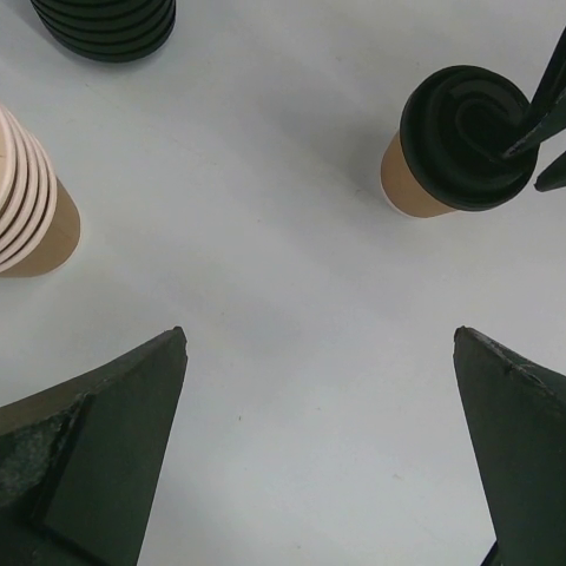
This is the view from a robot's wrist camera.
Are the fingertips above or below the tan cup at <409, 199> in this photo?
Below.

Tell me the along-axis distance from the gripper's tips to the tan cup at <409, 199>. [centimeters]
17.2 cm.

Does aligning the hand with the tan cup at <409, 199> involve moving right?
Yes.

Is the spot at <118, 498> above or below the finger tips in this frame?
Below.

